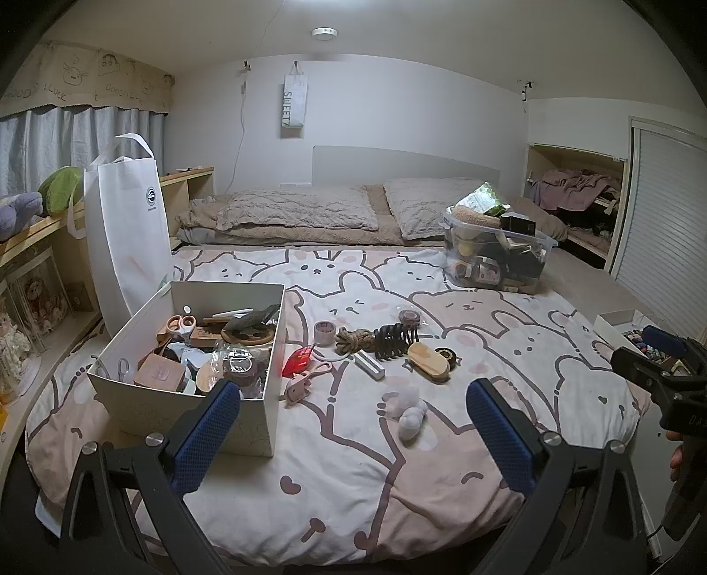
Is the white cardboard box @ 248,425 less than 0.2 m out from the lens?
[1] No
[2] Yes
[1]
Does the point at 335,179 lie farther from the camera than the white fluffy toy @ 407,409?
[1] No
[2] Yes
[2]
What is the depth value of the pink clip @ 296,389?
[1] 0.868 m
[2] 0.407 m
[2]
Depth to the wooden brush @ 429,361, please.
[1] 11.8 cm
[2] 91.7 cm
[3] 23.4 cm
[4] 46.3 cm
[4]
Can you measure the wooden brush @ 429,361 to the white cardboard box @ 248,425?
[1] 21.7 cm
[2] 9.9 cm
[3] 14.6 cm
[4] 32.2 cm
[4]
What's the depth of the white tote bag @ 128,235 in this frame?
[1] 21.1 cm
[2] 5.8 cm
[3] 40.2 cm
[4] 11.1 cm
[3]
